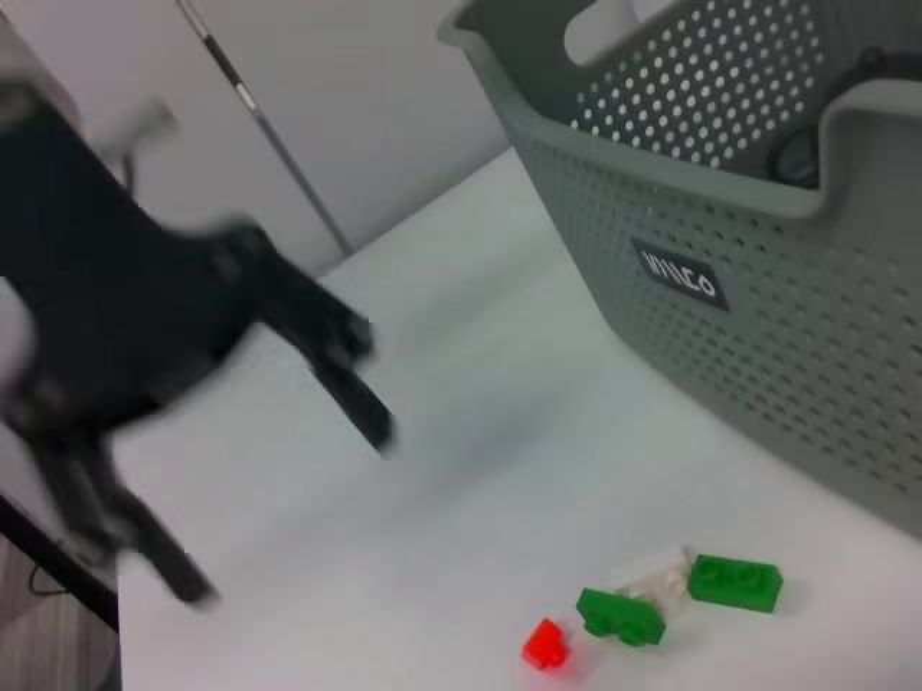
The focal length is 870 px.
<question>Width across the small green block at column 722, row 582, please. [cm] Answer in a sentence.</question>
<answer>From the image, the width of the small green block at column 722, row 582 is estimated at 1.7 centimeters.</answer>
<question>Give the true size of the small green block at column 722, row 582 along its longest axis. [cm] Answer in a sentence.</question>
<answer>Taking its longest dimension, the small green block at column 722, row 582 measures about 3.2 centimeters.</answer>
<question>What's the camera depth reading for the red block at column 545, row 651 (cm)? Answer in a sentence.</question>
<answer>The camera is separated from the red block at column 545, row 651 by 34.5 centimeters.</answer>
